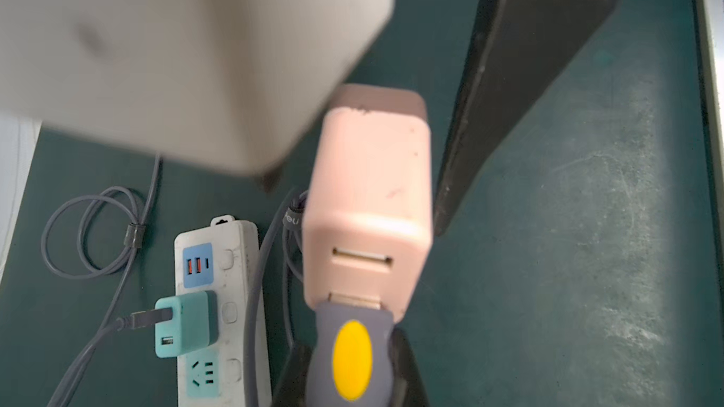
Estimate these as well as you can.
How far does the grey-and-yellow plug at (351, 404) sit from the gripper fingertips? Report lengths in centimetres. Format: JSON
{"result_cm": 3.5}
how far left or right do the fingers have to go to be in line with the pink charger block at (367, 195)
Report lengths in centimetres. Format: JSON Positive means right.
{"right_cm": 0.7}
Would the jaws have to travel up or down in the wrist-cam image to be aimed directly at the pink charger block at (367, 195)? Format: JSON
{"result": "up"}
